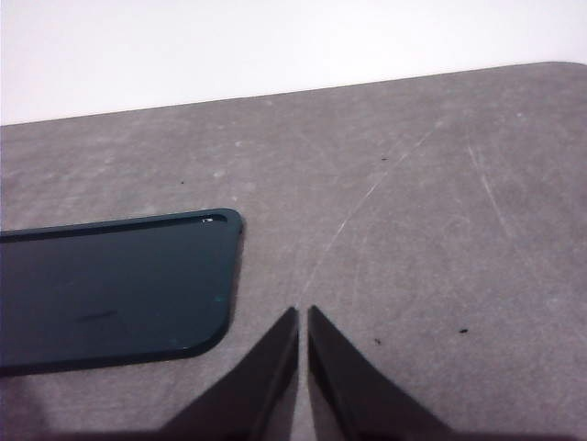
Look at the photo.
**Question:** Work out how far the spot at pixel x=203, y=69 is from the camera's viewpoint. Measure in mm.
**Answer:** The depth is 663 millimeters.

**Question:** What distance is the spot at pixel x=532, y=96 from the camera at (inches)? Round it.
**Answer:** That's 22 inches.

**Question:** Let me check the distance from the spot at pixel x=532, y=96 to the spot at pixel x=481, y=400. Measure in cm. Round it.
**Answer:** Estimated: 49 centimeters.

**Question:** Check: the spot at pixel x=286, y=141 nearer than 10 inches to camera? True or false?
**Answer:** false

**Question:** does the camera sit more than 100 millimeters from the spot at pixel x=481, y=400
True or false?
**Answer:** true

